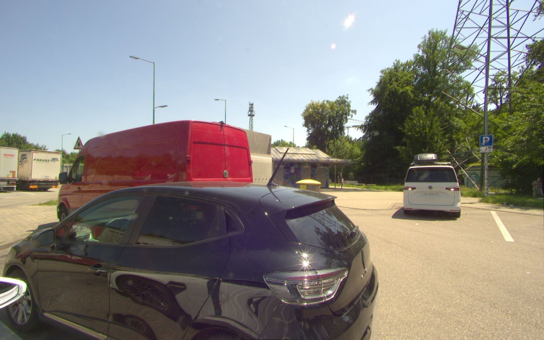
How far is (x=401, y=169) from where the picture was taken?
48677mm

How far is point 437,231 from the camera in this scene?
7618mm

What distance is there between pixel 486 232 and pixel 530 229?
5.92 ft

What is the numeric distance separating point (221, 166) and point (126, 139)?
246cm

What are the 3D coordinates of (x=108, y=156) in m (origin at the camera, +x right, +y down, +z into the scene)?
(-3.91, -0.43, 6.61)

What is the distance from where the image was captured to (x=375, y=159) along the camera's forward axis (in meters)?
58.2

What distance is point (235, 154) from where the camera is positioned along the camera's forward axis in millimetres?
5797

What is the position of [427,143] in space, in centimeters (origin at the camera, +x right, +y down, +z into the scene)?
(1740, -339, 3108)

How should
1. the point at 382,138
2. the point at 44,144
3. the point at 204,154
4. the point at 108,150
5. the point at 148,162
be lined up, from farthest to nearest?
the point at 44,144 > the point at 382,138 > the point at 108,150 > the point at 148,162 > the point at 204,154

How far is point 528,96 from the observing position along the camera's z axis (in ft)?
47.2

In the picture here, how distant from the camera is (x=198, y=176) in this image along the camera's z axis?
503 centimetres

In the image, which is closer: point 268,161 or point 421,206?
point 268,161

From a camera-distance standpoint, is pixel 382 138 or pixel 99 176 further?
pixel 382 138

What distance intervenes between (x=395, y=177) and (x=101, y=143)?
166 feet

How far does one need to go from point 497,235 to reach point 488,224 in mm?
2002

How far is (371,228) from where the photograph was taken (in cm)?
824

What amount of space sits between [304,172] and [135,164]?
25.0m

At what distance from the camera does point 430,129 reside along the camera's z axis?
105 ft

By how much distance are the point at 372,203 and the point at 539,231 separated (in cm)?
804

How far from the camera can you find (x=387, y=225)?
8.77m

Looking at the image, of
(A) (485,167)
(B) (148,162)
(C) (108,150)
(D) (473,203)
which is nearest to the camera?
(B) (148,162)

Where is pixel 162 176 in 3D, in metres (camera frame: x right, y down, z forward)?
(-2.06, 0.02, 5.23)

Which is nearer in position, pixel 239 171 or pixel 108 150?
pixel 239 171
